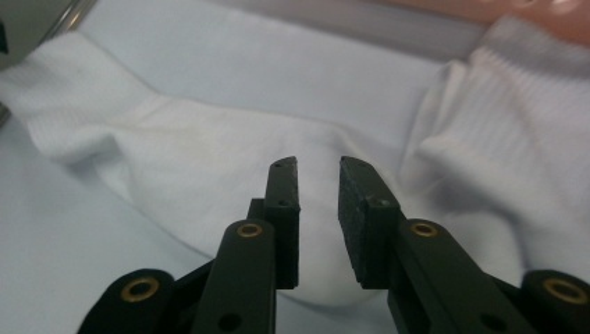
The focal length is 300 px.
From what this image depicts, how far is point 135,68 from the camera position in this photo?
20.4cm

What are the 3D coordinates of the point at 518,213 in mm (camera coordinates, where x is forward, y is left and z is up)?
(98, -74, -15)

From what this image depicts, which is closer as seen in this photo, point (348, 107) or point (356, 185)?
point (356, 185)

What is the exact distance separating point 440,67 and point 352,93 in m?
0.048

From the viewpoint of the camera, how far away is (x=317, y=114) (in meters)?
0.165

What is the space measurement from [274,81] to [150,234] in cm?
11.0

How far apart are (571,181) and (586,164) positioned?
10mm

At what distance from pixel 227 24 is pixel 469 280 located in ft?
0.661

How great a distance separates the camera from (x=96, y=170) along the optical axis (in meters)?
0.181

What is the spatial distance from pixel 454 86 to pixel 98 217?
0.643ft

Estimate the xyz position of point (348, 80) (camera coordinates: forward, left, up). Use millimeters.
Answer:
(168, -31, 49)

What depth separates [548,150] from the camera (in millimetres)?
135

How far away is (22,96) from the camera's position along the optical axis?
0.191 m

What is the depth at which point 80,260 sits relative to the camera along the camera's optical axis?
0.165 meters

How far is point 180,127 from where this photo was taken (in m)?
0.178

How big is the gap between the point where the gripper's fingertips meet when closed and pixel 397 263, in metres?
0.047

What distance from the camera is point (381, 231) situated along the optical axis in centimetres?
7.5

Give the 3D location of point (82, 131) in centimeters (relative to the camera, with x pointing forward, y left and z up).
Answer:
(17.0, 11.9, 2.0)

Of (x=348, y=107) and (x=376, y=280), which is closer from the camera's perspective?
(x=376, y=280)

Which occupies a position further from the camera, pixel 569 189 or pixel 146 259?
pixel 146 259

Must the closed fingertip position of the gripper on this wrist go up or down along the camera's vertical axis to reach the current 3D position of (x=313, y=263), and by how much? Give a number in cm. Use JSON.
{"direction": "down", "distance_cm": 3.6}

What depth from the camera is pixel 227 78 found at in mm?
185

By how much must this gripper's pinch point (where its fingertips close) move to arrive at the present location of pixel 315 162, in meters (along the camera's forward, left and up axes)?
(0.044, -0.002, 0.011)

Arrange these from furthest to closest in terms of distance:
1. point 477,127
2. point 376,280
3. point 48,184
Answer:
point 48,184 > point 477,127 > point 376,280

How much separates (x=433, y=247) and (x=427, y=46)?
0.138 metres

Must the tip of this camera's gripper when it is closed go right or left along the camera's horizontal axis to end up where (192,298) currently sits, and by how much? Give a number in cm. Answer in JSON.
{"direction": "left", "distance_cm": 3.0}

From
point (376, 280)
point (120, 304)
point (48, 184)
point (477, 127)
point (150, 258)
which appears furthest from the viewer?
point (48, 184)
